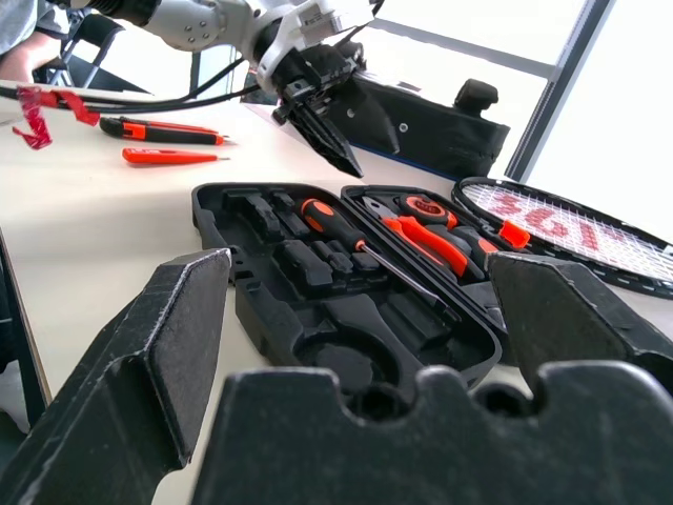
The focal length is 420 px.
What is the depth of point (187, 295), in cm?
7.2
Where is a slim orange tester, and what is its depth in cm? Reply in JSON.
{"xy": [168, 157], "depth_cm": 42.9}
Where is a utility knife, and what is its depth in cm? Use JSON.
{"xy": [158, 130], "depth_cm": 46.8}
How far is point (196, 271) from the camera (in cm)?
7.9
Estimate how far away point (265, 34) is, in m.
0.327
